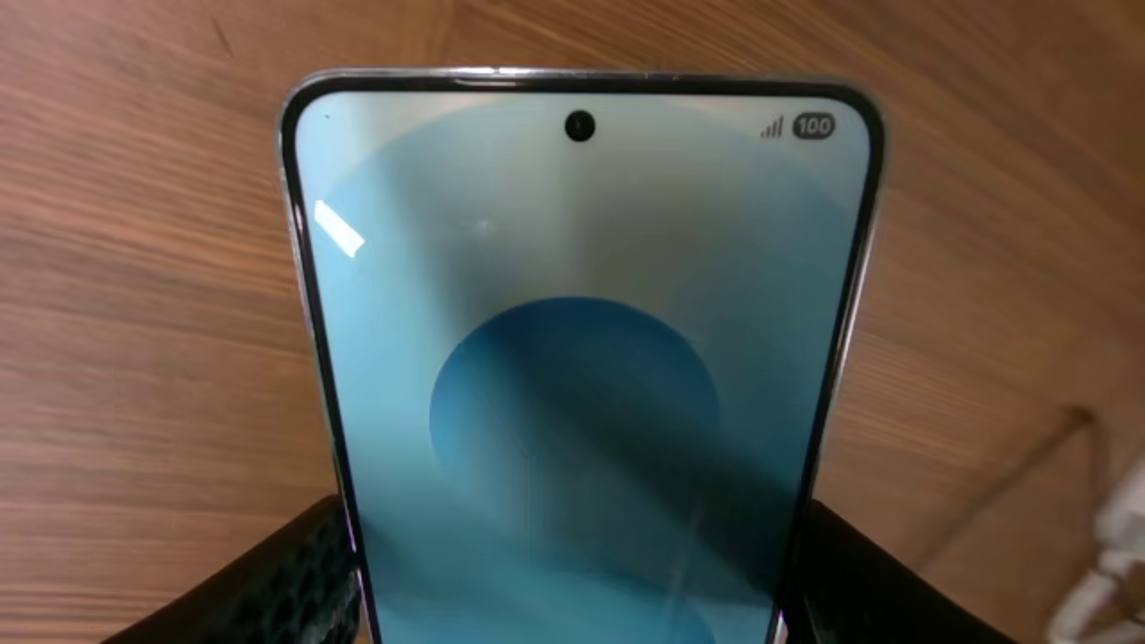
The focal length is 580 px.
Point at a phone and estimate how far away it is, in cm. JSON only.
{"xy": [582, 233], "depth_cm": 7.0}
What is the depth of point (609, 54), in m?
0.184
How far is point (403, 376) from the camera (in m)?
0.078
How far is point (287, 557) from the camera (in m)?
0.075
